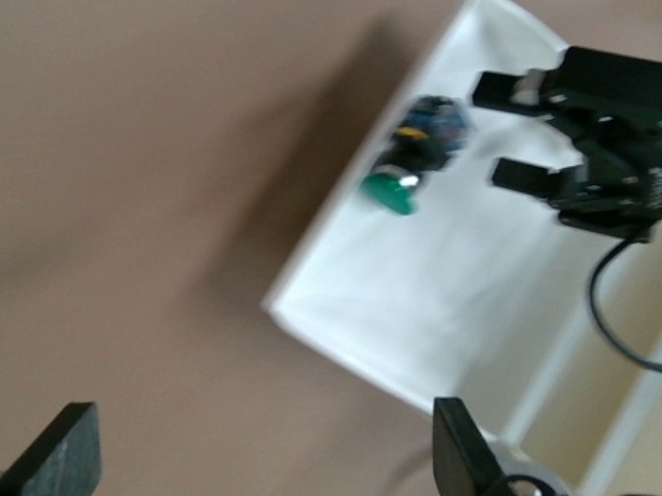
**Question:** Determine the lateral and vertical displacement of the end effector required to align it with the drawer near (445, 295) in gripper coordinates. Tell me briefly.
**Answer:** Shift 13 centimetres right and 5 centimetres down.

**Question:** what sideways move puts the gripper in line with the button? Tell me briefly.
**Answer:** Roughly 8 centimetres right.

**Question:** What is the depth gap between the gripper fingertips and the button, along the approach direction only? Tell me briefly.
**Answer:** 21 centimetres ahead.

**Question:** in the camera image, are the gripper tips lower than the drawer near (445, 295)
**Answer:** Yes.

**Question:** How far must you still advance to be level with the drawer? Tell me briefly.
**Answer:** I'd say 31 centimetres.

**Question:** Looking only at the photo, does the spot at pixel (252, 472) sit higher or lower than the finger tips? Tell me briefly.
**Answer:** In the photo, the spot at pixel (252, 472) appears lower than the finger tips.

